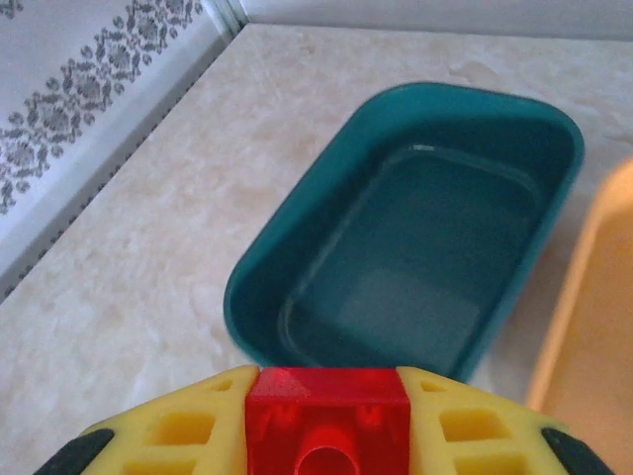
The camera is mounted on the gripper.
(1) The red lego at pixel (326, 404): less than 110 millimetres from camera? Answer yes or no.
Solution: Yes.
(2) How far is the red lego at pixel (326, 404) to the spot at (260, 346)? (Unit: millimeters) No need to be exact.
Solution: Somewhere around 194 millimetres.
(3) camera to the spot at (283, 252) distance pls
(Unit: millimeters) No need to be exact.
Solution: Close to 298 millimetres.
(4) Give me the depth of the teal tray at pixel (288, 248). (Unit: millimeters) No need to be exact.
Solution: Estimated at 301 millimetres.
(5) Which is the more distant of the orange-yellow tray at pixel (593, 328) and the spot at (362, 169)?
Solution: That's the spot at (362, 169).
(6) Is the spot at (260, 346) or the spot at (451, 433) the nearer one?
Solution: The spot at (451, 433) sits closer.
